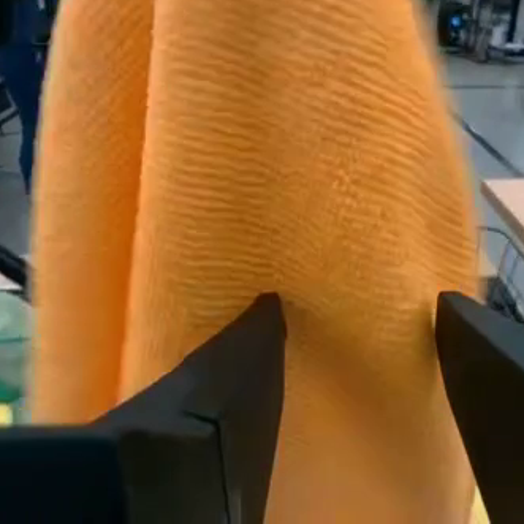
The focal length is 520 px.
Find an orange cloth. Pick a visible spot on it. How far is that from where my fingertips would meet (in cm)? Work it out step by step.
Where the fingertips would meet: at (358, 325), depth: about 10.9 cm
Orange cloth: at (263, 144), depth: about 10.1 cm
Forward = object depth - fingertip depth = 10.1 - 10.9 = -0.8 cm
Right of the fingertips: about -1.9 cm
Down from the fingertips: about -3.7 cm
Distance = sqrt(forward^2 + right^2 + down^2) = sqrt((-0.8)^2 + (-1.9)^2 + (-3.7)^2) = 4.2 cm
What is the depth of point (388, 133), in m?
0.101
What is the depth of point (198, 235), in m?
0.104
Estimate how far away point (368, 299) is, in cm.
10.4
